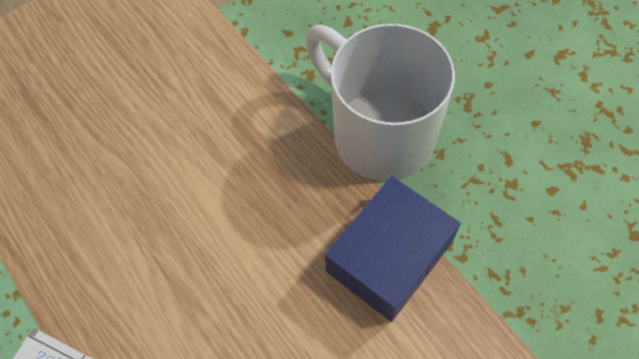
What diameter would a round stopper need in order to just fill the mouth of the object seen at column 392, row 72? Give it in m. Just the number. 0.07
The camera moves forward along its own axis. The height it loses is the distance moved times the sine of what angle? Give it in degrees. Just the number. 64
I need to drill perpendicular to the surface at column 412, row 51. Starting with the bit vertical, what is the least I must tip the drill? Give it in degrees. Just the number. 89
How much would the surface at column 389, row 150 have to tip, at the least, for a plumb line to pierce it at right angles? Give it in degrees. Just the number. 89
